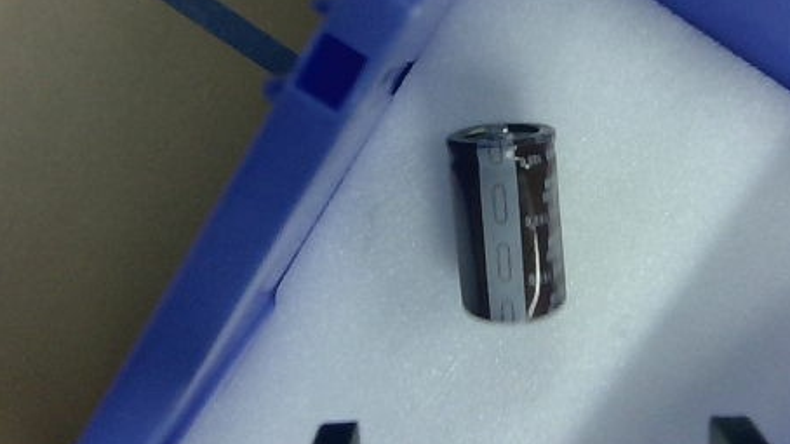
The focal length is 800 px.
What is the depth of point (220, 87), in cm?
25.6
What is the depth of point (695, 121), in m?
0.26
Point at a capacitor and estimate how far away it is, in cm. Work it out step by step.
Pixel: (505, 164)
Opposite edges: (457, 226), (559, 219)
Size in the image = sqrt((559 - 457)**2 + (226 - 219)**2) = 102 px
Actual size ~ 3.0 cm
Depth = focal length * actual size / size in the image = 800 * 3.0 / 102 = 23.5 cm
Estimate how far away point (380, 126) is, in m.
0.26
